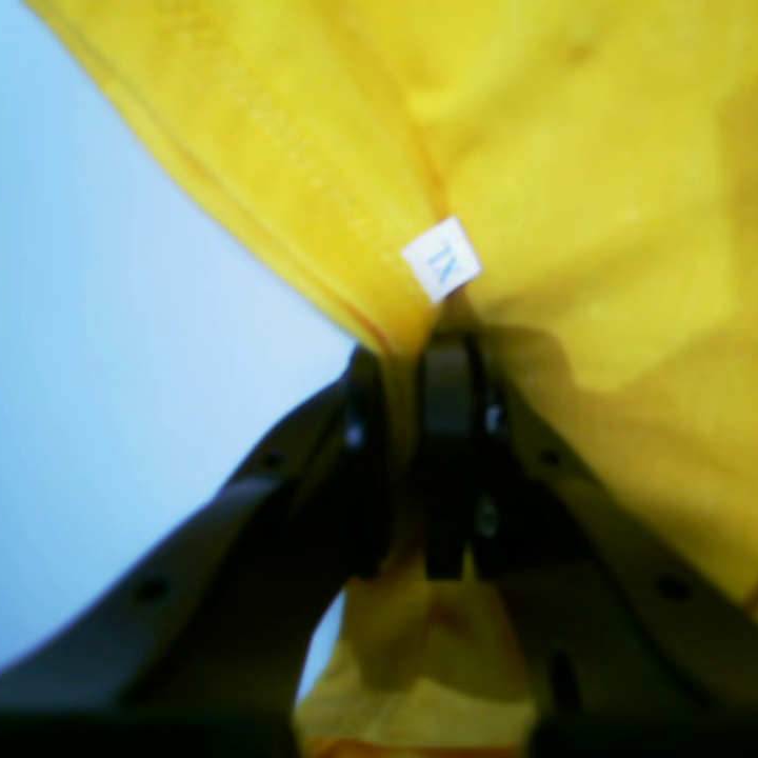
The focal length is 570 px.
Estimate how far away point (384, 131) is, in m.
0.106
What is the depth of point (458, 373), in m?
0.096
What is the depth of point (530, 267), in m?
0.109
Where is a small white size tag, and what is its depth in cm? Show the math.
Pixel: (443, 259)
Endpoints: (426, 231), (461, 286)
Size in pixels = √((461 − 426)² + (286 − 231)²) = 65 px
Physical size ≈ 1.2 cm
Distance = focal length × physical size / size in pixels = 570 × 1.2 / 65 = 10.5 cm
